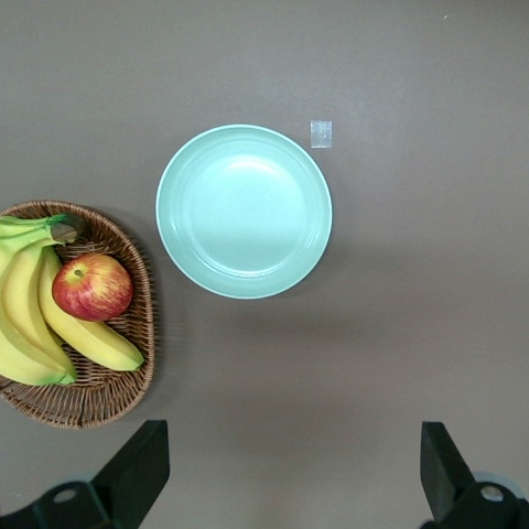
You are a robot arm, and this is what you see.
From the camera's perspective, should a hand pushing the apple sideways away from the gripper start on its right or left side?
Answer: Right.
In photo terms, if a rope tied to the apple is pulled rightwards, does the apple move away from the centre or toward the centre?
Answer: Toward the centre.
